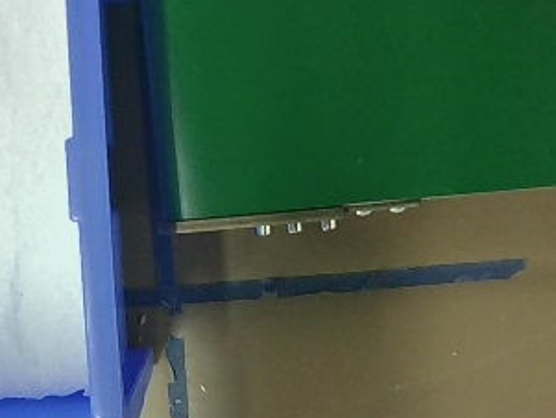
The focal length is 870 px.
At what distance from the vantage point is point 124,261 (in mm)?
445

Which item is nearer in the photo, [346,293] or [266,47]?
[266,47]

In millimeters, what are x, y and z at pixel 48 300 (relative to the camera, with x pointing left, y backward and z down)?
(116, -428, 46)

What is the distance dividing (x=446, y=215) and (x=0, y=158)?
8.98 inches

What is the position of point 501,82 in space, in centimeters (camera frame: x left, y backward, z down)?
(-9.9, -39.7, -5.6)

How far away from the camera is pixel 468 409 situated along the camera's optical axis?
0.469 metres

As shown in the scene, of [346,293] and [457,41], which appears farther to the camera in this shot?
[346,293]

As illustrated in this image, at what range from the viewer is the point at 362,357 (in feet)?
1.511

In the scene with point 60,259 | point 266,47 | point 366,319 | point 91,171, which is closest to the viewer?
point 91,171

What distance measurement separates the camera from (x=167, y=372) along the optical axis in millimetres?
454

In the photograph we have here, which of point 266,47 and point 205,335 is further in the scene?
point 205,335

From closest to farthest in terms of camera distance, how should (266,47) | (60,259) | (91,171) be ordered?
(91,171), (266,47), (60,259)

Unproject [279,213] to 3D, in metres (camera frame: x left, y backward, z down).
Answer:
(-0.001, -0.394, 0.002)

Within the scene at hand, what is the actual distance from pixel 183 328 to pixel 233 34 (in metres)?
0.157

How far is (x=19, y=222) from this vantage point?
42.4 cm

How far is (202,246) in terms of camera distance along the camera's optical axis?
17.60 inches

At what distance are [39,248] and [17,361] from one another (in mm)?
59

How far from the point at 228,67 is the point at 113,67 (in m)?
0.073

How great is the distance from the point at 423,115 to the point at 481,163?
0.034 meters

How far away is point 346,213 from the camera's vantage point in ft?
1.307

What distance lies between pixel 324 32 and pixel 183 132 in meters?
0.077

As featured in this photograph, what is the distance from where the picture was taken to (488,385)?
1.534 feet

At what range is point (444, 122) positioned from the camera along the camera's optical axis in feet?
1.302
